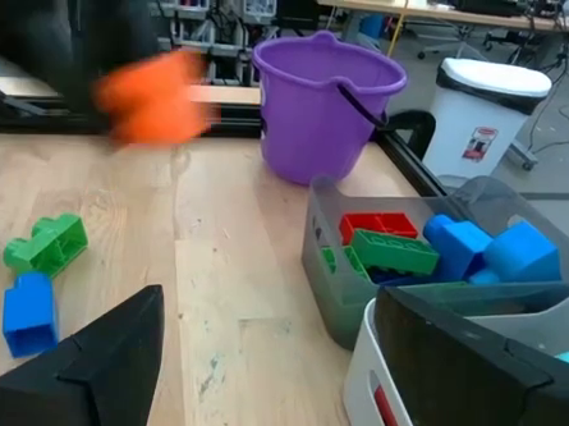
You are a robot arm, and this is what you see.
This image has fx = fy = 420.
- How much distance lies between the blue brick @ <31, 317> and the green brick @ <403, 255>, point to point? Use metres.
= 0.280
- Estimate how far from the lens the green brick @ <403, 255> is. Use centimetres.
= 33.4
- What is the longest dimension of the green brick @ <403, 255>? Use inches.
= 2.7
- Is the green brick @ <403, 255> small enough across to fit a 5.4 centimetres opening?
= Yes.
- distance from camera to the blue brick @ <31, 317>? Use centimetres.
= 27.6
